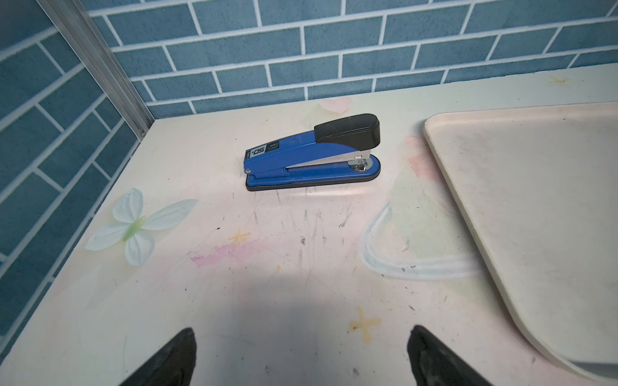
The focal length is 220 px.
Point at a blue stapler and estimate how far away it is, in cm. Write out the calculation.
Position in the image: (324, 156)
Opposite edges: (244, 158), (375, 146)
Apparent size = sqrt((375 - 244)^2 + (158 - 146)^2) = 132 px
Real size ≈ 13.7 cm
Distance from the camera = focal length * real size / apparent size = 220 * 13.7 / 132 = 22.8 cm
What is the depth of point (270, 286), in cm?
18.7
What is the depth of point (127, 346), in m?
0.168
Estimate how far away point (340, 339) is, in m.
0.159
